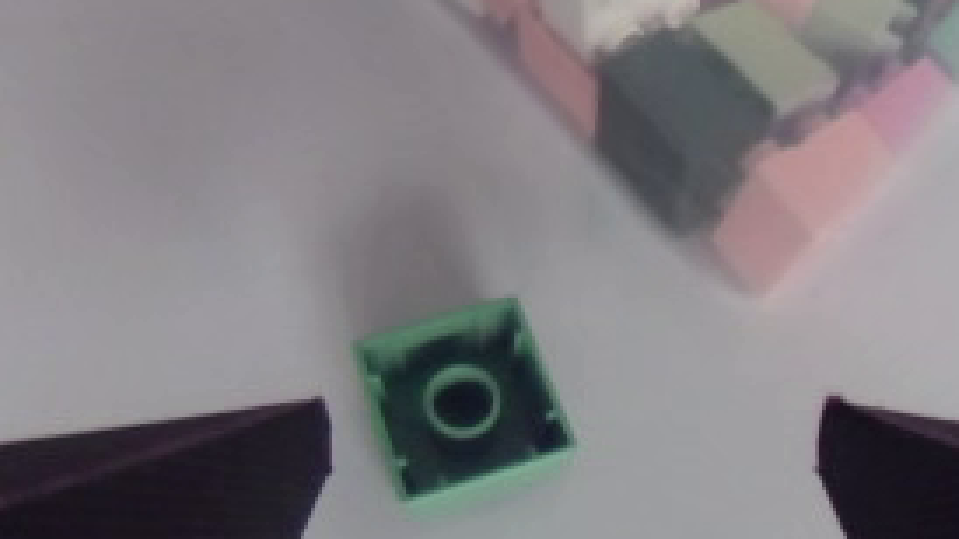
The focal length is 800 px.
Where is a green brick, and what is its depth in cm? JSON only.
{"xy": [463, 407], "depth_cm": 13.8}
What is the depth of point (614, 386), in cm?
16.1
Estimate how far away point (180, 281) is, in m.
0.163
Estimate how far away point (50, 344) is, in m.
0.150
